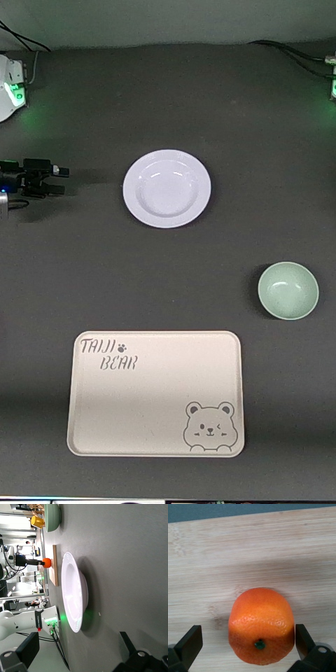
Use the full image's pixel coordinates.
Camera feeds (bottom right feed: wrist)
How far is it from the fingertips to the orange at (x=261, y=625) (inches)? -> 1.6
